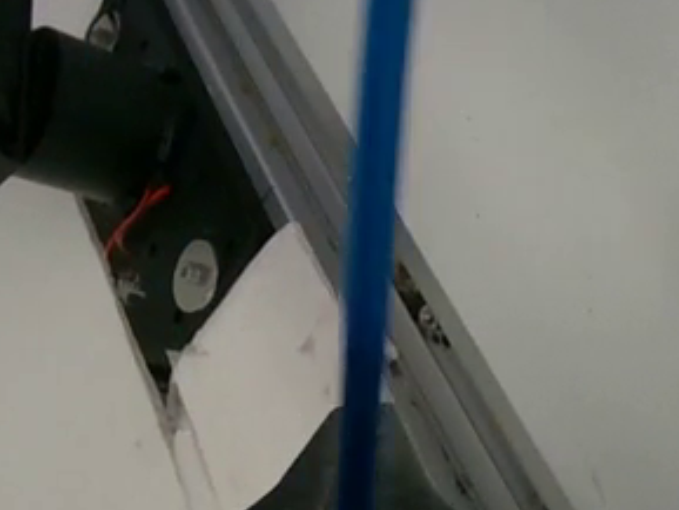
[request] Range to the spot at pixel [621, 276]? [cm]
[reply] 23.6 cm
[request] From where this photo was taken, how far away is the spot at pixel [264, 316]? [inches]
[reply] 13.6 in
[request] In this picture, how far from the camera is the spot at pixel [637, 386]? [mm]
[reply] 225 mm
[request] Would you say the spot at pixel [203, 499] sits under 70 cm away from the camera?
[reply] Yes
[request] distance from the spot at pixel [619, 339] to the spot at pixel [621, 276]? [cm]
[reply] 1.7 cm
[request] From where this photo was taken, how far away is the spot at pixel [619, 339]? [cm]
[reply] 23.2 cm
